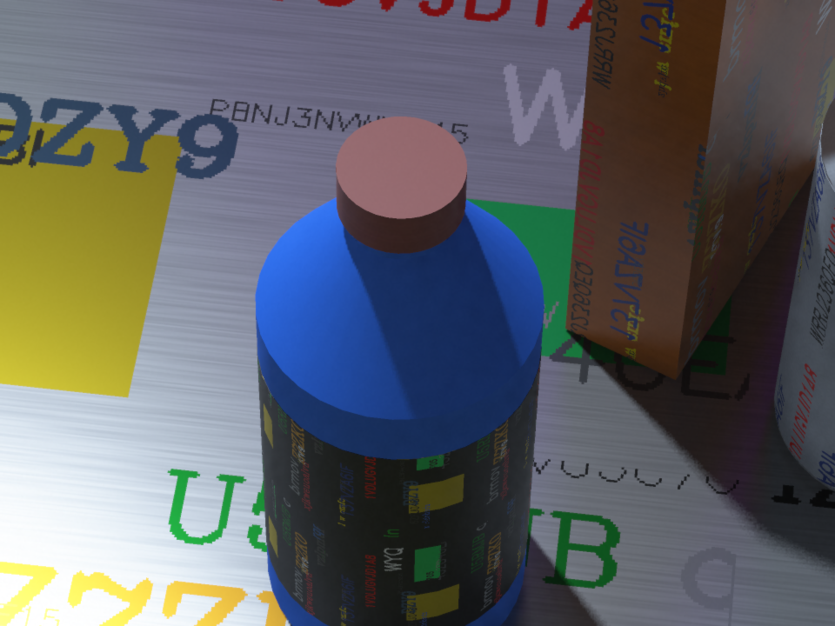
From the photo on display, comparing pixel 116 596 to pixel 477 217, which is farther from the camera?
pixel 116 596

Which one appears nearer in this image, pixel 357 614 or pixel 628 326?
pixel 357 614

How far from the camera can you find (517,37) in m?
0.977

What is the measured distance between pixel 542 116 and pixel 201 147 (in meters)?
0.102

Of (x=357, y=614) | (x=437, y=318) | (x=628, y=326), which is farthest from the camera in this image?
(x=628, y=326)

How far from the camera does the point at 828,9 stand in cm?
87.5

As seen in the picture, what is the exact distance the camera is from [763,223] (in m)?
0.916

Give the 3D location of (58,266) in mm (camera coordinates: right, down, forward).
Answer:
(-103, -13, 923)

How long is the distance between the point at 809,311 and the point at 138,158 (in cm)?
22.1

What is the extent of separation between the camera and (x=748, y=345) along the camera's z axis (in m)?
0.909

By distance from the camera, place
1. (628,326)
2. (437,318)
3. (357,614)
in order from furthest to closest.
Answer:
(628,326) > (357,614) > (437,318)

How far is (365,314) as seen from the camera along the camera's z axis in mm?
743

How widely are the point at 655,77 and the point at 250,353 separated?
0.529 feet

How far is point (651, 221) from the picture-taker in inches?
33.58

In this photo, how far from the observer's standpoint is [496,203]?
36.95 inches

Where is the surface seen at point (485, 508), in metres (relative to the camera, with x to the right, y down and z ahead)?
(0.017, 0.049, 0.795)

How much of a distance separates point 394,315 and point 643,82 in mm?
111

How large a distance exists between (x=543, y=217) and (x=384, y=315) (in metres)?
0.201

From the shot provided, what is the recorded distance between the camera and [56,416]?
35.11 inches

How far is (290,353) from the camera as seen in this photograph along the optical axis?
0.756 meters

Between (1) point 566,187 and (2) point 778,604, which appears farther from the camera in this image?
(1) point 566,187

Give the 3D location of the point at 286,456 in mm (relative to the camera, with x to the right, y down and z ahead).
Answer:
(-32, 35, 787)

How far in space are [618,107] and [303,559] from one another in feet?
0.465
